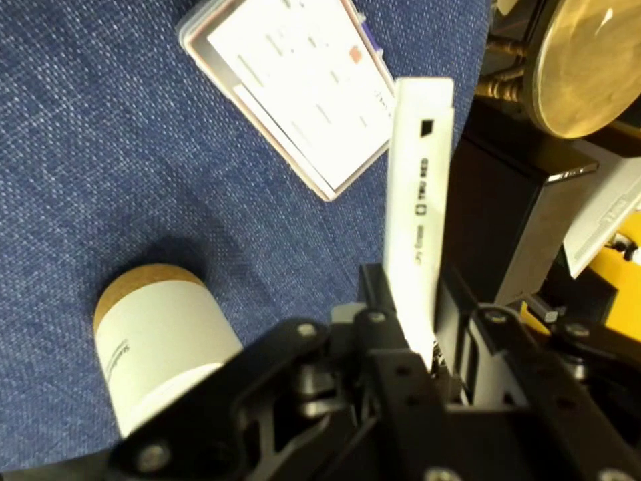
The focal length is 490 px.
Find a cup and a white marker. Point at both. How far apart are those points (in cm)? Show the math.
Cup: pixel (166, 341), depth ≈ 28.6 cm
White marker: pixel (420, 180), depth ≈ 14.7 cm
Gap in the image plane ≈ 14.1 cm
Depth gap = 28.6 - 14.7 = 13.9 cm
Total distance = √(gap in the image plane² + depth gap²) = √(14.1² + 13.9²) = 19.8 cm
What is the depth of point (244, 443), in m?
0.095
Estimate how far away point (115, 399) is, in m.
0.289
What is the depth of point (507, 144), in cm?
122.1
